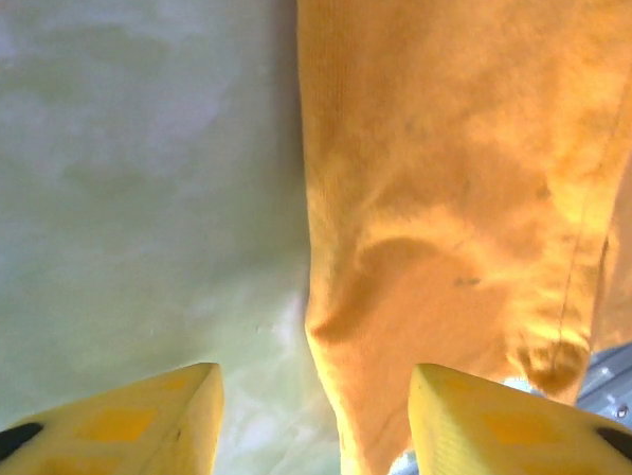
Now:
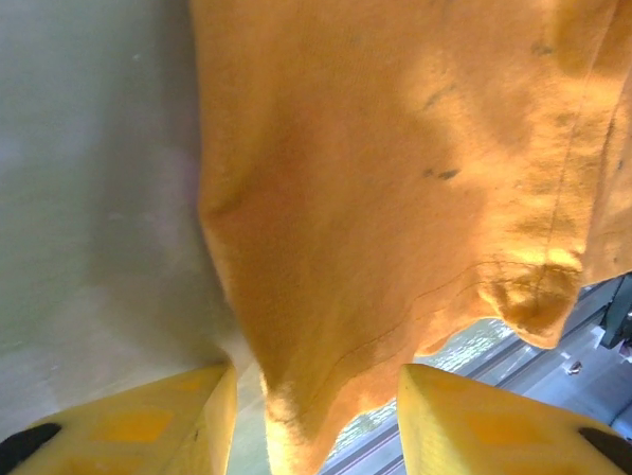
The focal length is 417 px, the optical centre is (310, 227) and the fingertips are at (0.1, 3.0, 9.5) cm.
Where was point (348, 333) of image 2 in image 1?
[401, 395]
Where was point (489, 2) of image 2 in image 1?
[498, 180]
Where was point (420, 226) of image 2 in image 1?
[455, 315]
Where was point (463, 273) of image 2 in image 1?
[491, 342]
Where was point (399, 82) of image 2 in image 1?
[434, 240]
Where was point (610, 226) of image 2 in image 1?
out of view
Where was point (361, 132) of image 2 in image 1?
[408, 268]
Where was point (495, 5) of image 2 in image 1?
[503, 180]
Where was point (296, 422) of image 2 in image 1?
[362, 457]
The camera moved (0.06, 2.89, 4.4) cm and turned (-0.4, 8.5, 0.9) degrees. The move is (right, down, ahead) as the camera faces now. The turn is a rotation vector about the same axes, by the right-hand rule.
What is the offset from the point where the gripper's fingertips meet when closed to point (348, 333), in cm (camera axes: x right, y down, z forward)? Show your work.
Same point in image 1: (401, 395)
Lens distortion: small
With the camera's turn undone = (401, 395) rotated by (0.4, -8.5, -0.9) degrees = (340, 387)
Shift in y = 387 - 333 = 54 px
Pixels from centre = 387 - 227 = 160 px
Depth = (focal length * move down - pixels from centre * move ahead) / shift = (417 * 2.89 - 160 * 4.4) / 54 = (1205.13 - 704) / 54 = 501.13 / 54 = 9.3 cm
Right of the camera = (x - centre x) * depth / focal length = (348 - 310) * 9.3 / 417 = 0.8 cm
Down from the camera = (y - centre y) * depth / focal length = (333 - 227) * 9.3 / 417 = 2.4 cm
Offset = (right, down, depth) - fingertips = (0.8, 2.4, 9.3) - (0.1, 3.0, 9.5) = (0.7, -0.6, -0.2) cm
Between the fingers? yes
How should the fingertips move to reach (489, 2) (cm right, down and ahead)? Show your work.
Same point in image 1: (498, 180)
Lens distortion: small
With the camera's turn undone = (498, 180) rotated by (0.4, -8.5, -0.9) degrees = (427, 177)
Shift in y = 177 - 2 = 175 px
Pixels from centre = 177 - 227 = -50 px
Depth = (focal length * move down - pixels from centre * move ahead) / shift = (417 * 2.89 - (-50) * 4.4) / 175 = (1205.13 - (-220)) / 175 = 1425.13 / 175 = 8.1 cm
Right of the camera = (x - centre x) * depth / focal length = (489 - 310) * 8.1 / 417 = 3.5 cm
Down from the camera = (y - centre y) * depth / focal length = (2 - 227) * 8.1 / 417 = -4.4 cm
Offset = (right, down, depth) - fingertips = (3.5, -4.4, 8.1) - (0.1, 3.0, 9.5) = (3.4, -7.4, -1.4) cm
Between the fingers? no
